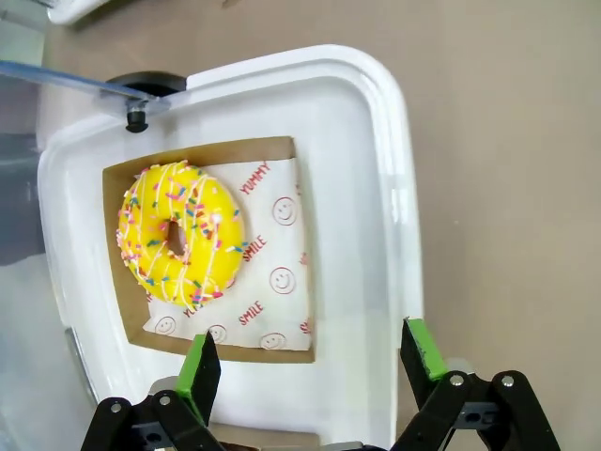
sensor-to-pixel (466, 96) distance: 18.2 cm.
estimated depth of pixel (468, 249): 19.5 cm.
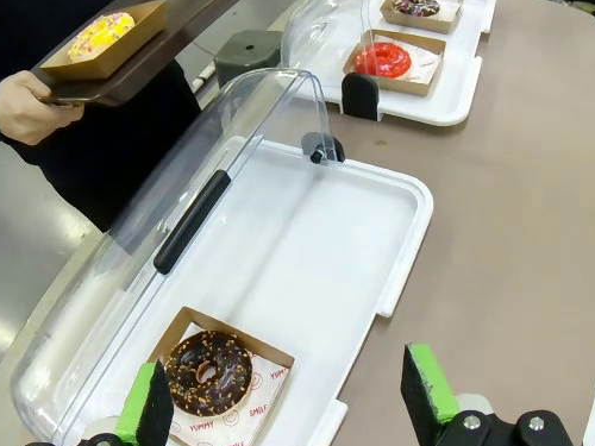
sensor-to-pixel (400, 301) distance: 45.8 cm.
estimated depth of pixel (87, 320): 30.5 cm.
